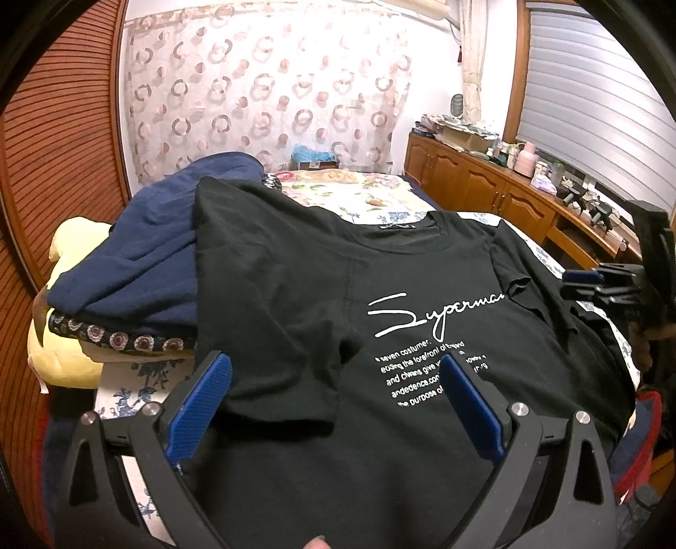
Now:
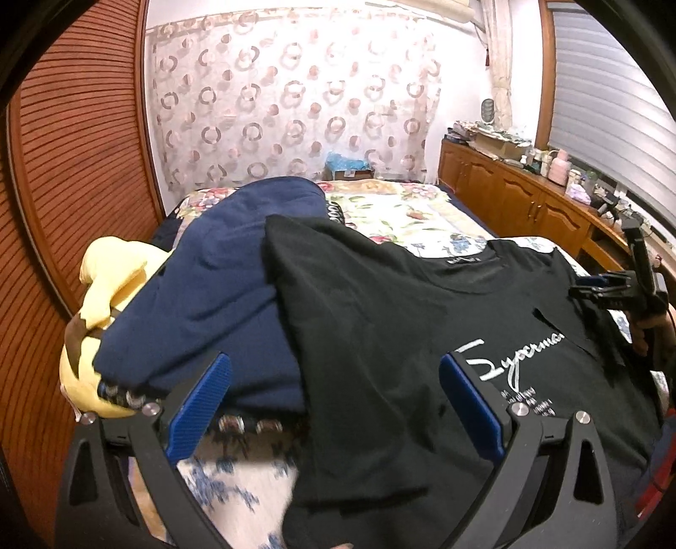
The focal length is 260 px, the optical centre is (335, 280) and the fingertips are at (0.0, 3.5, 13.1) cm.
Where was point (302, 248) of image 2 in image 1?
[222, 201]
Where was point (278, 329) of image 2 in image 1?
[191, 260]
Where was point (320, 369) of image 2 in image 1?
[216, 290]
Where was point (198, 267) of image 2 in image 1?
[141, 223]
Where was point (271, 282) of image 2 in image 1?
[193, 228]
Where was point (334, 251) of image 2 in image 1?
[253, 205]
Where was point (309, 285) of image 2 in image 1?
[220, 227]
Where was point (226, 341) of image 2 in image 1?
[149, 272]
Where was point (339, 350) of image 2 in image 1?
[238, 279]
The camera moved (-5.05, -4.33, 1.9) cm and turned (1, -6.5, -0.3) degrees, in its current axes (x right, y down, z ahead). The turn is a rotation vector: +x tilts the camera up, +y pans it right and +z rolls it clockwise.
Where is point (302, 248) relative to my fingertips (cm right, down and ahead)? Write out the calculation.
In image 1: (222, 201)
Lens distortion: too large to triangulate
Depth ≈ 21.3 cm
Right of the camera = (x − centre x) × depth / focal length = (302 − 335) × 21.3 / 260 = -2.7 cm
Down from the camera = (y − centre y) × depth / focal length = (248 − 280) × 21.3 / 260 = -2.6 cm
From the fingertips = (right, down, depth) − fingertips = (-2.7, -2.6, 21.3) − (0.0, 3.5, 13.1) = (-2.7, -6.1, 8.2) cm
Would closing now pinch that exact spot? no
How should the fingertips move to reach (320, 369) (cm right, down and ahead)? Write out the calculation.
In image 1: (216, 290)
Lens distortion: small
Without the rotation = (216, 290) rotated by (-1, 6.5, 0.3) degrees = (250, 293)
Shift in y = 293 − 369 = -76 px
Pixels from centre = 293 − 280 = 13 px
Depth = (focal length × move down − pixels from centre × move ahead) / shift = (260 × (-4.33) − 13 × 1.9) / (-76) = (-1125.8 − 24.7) / (-76) = -1150.5 / (-76) = 15.1 cm
Right of the camera ≈ -0.9 cm
Down from the camera ≈ 5.4 cm
From the fingertips = (right, down, depth) − fingertips = (-0.9, 5.4, 15.1) − (0.0, 3.5, 13.1) = (-0.9, 1.9, 2.0) cm
Would closing now pinch that exact spot? no
